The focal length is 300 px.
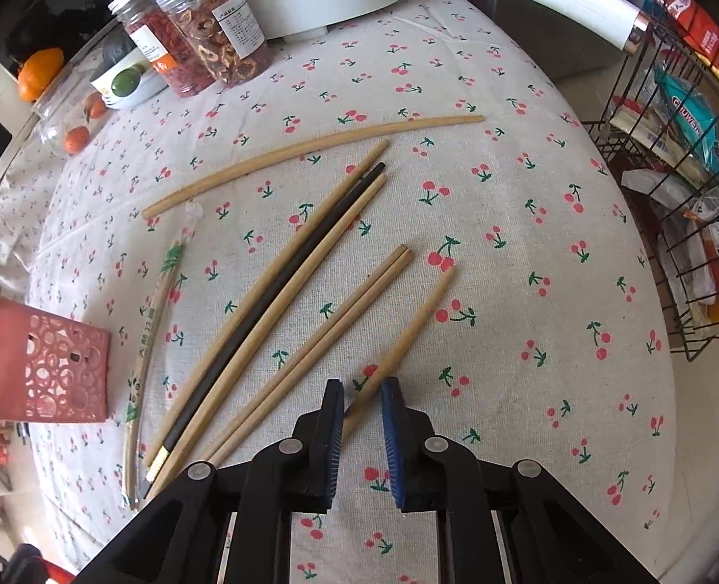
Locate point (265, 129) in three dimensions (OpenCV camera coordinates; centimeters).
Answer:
(-6.4, -11.1, 17.7)

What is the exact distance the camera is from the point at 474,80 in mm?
164

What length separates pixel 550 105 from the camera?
0.15 metres

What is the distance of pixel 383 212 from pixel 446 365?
3.08 inches

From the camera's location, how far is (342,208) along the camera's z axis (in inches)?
5.84

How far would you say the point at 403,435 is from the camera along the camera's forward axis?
0.08 metres

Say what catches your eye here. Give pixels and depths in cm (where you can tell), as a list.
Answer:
- wire rack [681,212]
- single wooden chopstick [412,325]: 12.9 cm
- long bamboo stick [300,149]: 16.5 cm
- pink basket [49,364]

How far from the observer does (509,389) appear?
0.371ft

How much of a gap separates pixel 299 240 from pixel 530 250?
0.371 ft

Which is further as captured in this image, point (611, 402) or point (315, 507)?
point (611, 402)

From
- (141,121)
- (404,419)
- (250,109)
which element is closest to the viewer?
(404,419)

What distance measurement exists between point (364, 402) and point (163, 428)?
0.12m

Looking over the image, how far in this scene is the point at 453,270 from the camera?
132 mm

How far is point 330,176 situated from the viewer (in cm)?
15.8

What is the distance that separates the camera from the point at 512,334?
4.69 inches

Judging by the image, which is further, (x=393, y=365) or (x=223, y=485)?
(x=393, y=365)

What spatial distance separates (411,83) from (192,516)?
0.796 feet

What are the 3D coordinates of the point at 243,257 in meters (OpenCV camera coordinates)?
(-0.062, -0.019, 0.154)
